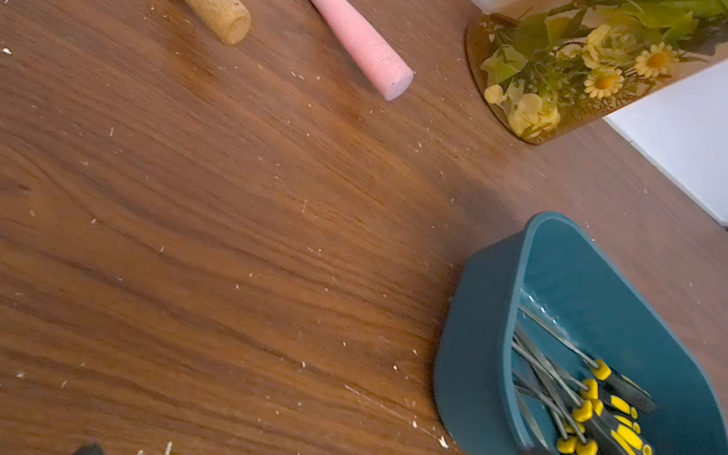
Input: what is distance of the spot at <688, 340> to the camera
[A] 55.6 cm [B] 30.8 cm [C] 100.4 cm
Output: [A]
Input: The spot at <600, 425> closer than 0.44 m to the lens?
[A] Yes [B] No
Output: [A]
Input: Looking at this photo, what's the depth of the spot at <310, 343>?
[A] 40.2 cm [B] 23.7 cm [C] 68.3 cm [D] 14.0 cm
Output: [B]
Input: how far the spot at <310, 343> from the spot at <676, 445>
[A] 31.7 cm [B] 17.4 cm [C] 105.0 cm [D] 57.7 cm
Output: [A]
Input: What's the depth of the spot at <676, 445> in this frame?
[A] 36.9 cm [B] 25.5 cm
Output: [A]
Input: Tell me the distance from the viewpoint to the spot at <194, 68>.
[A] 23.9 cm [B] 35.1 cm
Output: [A]
